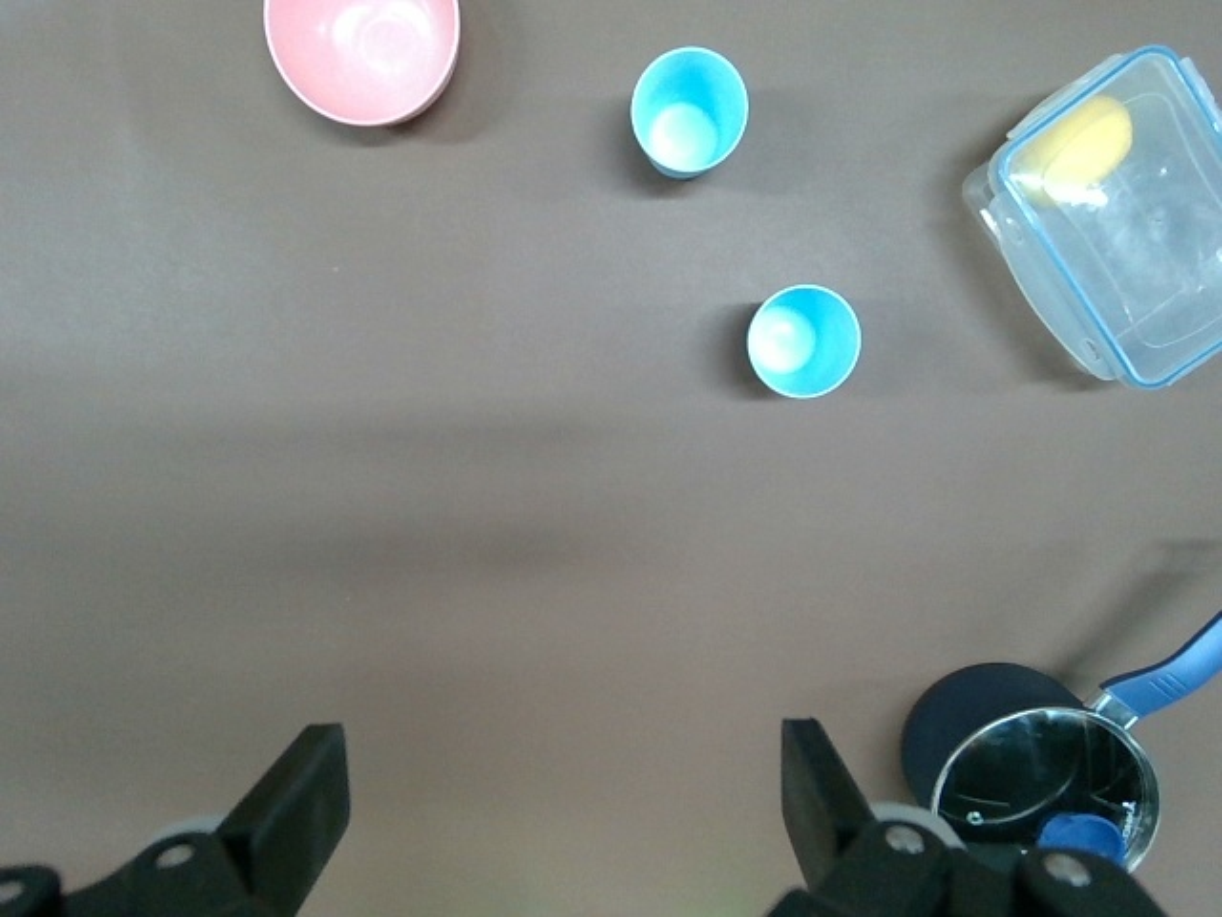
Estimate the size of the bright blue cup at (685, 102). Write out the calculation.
Real size ≈ 8.2 cm
Edges: (657, 60), (723, 159)
Size in the image = √((723 − 657)² + (159 − 60)²) = 119 px
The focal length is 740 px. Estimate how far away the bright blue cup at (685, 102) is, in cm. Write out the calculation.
Distance = focal length × real size / size in the image = 740 × 8.2 / 119 = 51.0 cm
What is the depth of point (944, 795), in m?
0.573
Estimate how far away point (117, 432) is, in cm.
61.7
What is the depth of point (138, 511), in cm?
62.9
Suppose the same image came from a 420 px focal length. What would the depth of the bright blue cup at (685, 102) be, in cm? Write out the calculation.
Distance = focal length × real size / size in the image = 420 × 8.2 / 119 = 28.9 cm
